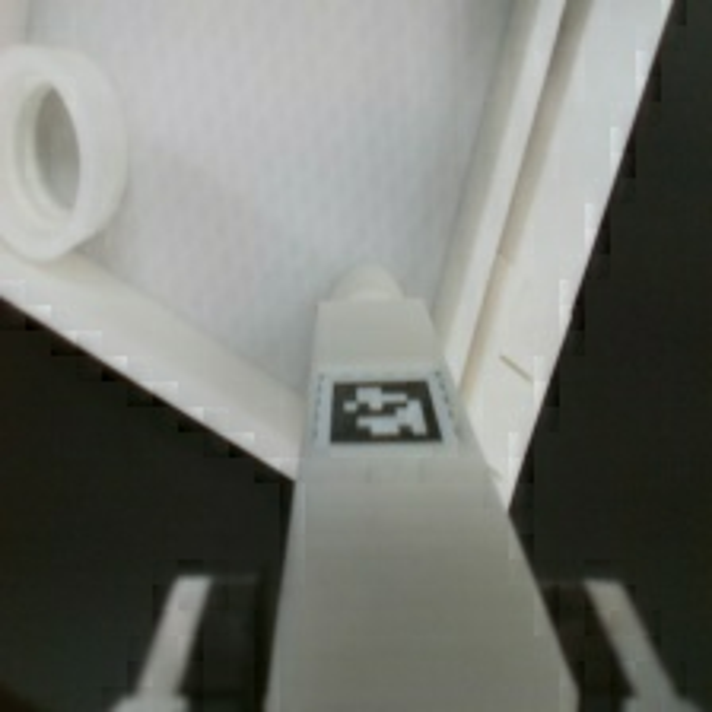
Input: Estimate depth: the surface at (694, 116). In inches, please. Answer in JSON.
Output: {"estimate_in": 6.7}
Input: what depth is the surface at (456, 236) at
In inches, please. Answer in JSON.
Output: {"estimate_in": 6.6}
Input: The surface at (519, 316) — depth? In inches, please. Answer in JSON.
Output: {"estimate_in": 6.0}
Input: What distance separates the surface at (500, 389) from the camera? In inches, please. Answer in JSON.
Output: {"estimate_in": 6.1}
